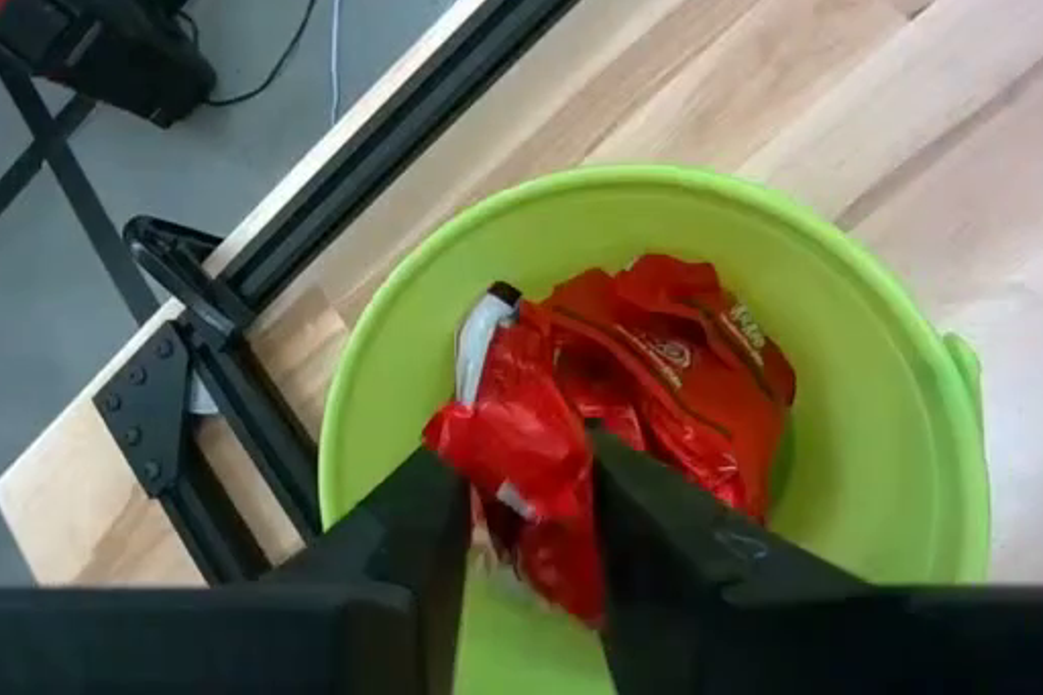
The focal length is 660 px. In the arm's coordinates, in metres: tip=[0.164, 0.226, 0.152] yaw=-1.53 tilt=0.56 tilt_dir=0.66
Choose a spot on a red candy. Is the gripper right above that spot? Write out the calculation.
Red candy: pixel (520, 467)
Spot straight below the gripper: (520, 449)
Error right in the image: about 0.005 m
Error up in the image: about -0.002 m
Image right, in the arm's axes = (cos(yaw), sin(yaw)) = (cos(-1.53), sin(-1.53)) = (0.041, -0.999)
Image up, in the arm's axes = (-sin(yaw), cos(yaw)) = (0.999, 0.041)
Move = error right * image right + error up * image up = 0.005 * (0.041, -0.999) + (-0.002) * (0.999, 0.041) = (-0.002, -0.005) m
New position = tip + move = (0.164, 0.226) + (-0.002, -0.005) = (0.162, 0.221) m
Distance to move = sqrt((-0.002)^2 + (-0.005)^2) = 0.005 m
Lined up (within 0.02 m)? 0.005 < 0.02, so yes
